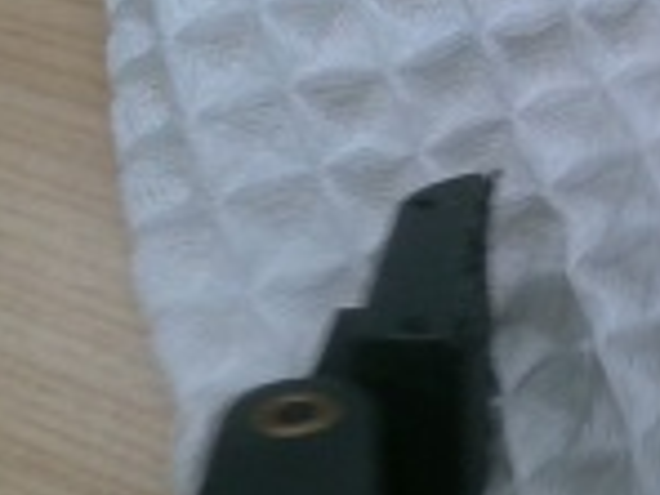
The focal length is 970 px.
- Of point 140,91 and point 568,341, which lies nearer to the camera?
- point 568,341
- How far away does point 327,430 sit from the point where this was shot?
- 0.069 metres
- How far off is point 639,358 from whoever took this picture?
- 0.087 metres
